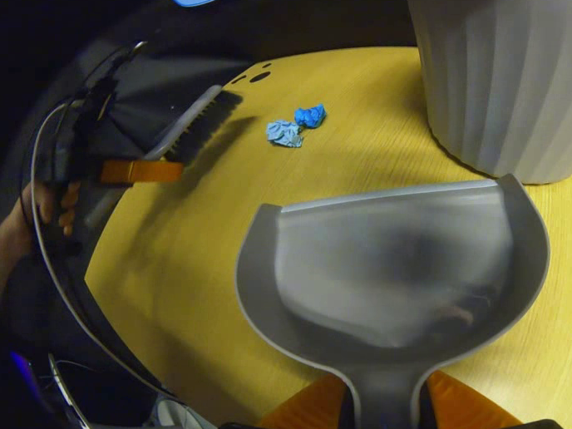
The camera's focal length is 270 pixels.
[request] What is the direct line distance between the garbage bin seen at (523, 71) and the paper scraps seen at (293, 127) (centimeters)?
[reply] 26.0
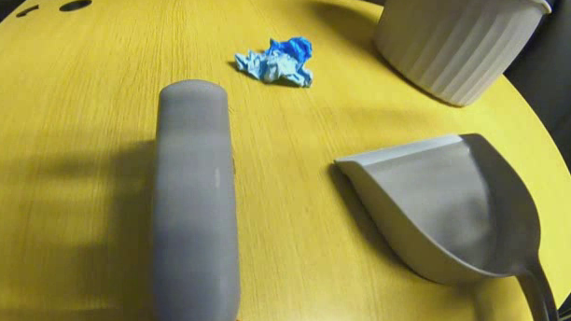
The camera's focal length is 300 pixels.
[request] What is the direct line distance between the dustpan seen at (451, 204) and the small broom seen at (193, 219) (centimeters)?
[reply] 22.7
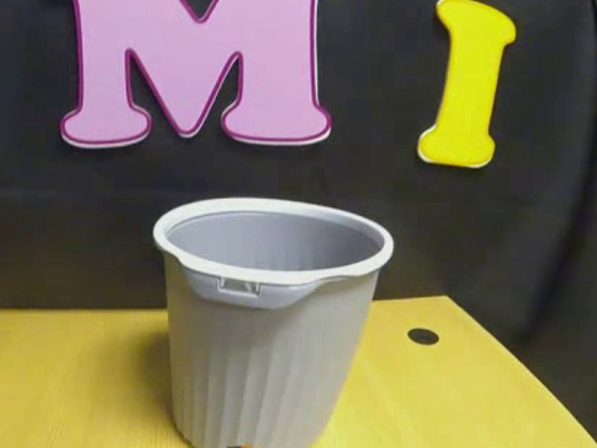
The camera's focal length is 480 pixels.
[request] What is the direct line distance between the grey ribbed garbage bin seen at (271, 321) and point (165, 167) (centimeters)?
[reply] 33.3
